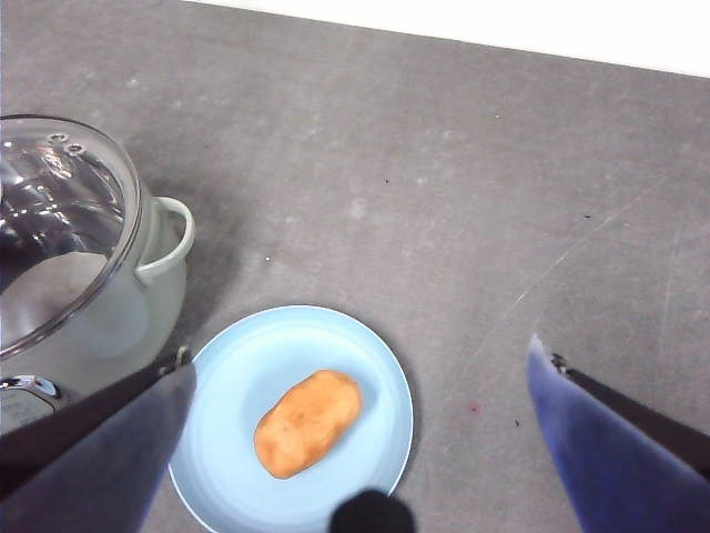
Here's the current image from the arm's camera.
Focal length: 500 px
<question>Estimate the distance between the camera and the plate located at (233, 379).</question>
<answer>0.444 m</answer>
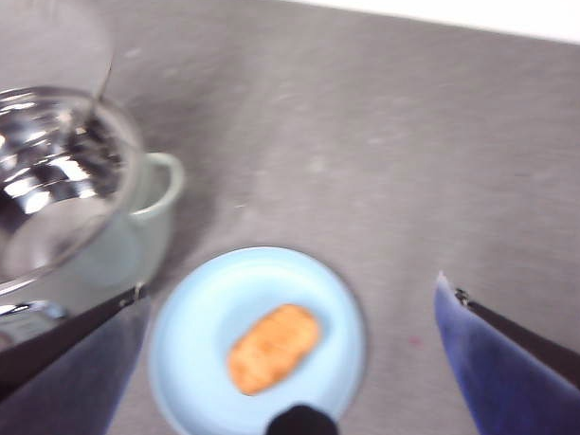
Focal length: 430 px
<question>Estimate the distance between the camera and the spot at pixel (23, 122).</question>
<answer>0.429 m</answer>
